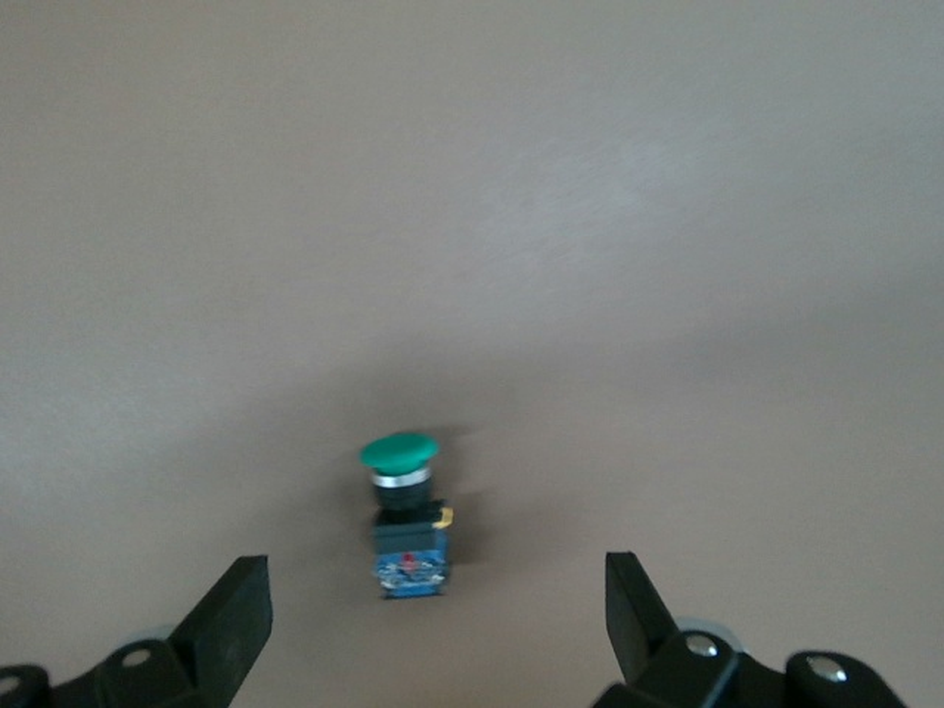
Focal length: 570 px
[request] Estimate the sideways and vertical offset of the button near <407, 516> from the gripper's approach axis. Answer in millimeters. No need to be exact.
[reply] You'd move 22 mm to the left and 37 mm down.
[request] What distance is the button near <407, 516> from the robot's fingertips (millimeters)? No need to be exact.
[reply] 131 mm from the fingertips.
